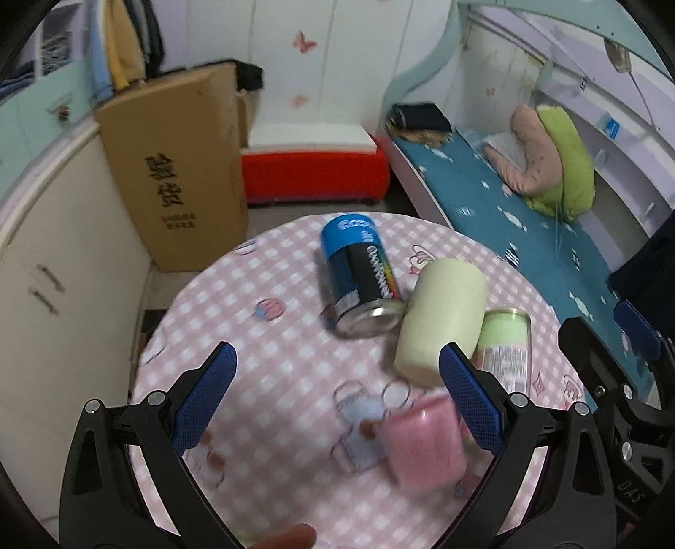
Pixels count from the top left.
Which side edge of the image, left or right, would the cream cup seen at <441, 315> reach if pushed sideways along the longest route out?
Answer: left
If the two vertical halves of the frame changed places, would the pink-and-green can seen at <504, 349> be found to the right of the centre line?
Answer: no
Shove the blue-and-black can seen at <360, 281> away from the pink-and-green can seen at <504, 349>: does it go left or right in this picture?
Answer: left
